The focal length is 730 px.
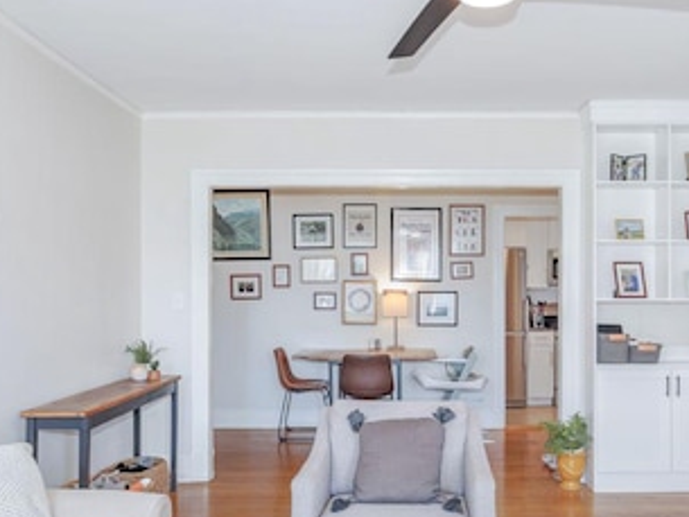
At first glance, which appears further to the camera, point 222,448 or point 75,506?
point 222,448

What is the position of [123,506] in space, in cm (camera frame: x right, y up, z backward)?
(-70, -79, -227)

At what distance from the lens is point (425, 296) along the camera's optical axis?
7.22 meters

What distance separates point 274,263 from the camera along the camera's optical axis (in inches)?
288

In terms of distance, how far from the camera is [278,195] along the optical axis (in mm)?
7366

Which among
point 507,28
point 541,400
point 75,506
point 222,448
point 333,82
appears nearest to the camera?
point 75,506

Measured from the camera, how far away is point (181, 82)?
442 centimetres

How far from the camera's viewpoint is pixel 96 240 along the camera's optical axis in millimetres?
4381

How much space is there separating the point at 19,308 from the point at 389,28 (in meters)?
2.16

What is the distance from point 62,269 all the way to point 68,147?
67 centimetres

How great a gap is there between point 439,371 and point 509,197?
6.14 ft

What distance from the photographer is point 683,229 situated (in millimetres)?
4950

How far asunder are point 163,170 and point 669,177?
3430mm

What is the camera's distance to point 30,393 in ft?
11.5

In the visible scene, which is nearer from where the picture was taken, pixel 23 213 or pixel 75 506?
pixel 75 506

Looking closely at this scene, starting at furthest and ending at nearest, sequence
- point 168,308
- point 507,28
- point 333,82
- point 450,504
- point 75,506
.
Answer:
point 168,308 > point 333,82 > point 507,28 > point 450,504 > point 75,506

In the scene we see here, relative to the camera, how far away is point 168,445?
508 cm

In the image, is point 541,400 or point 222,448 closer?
point 222,448

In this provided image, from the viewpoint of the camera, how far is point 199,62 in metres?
4.01

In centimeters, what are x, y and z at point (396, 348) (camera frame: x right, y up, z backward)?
(51, -88, -697)

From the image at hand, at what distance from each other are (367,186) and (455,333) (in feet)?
8.55

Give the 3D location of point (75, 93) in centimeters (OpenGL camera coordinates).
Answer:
(-149, 90, -417)

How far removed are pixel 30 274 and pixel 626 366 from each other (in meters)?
3.58
